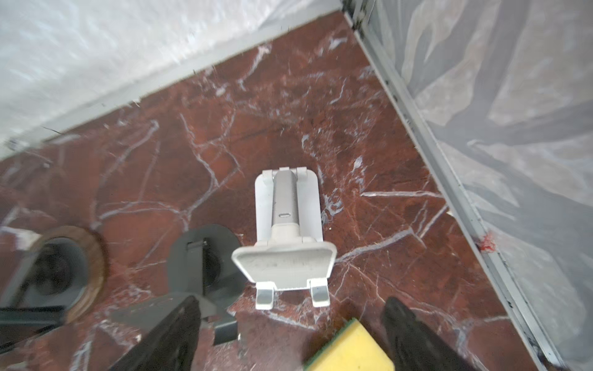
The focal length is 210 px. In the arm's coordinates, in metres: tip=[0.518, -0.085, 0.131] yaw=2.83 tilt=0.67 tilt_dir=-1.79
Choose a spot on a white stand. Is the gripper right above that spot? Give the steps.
White stand: pixel (283, 266)
Spot straight below the gripper: (292, 277)
Error right in the picture ≈ -0.005 m
Error up in the picture ≈ 0.009 m
Picture right, in the arm's axes = (cos(yaw), sin(yaw)) = (cos(2.83), sin(2.83)) = (-0.952, 0.307)
Picture up, in the arm's axes = (-sin(yaw), cos(yaw)) = (-0.307, -0.952)
Move = error right · picture right + error up · picture up = -0.005 · (-0.952, 0.307) + 0.009 · (-0.307, -0.952) = (0.002, -0.010) m
Goal = tip + move = (0.518, -0.085) + (0.002, -0.010) = (0.520, -0.095) m
Distance to move = √(0.002² + (-0.010)²) = 0.010 m
Lined up (within 0.02 m)? 0.010 < 0.02, so yes
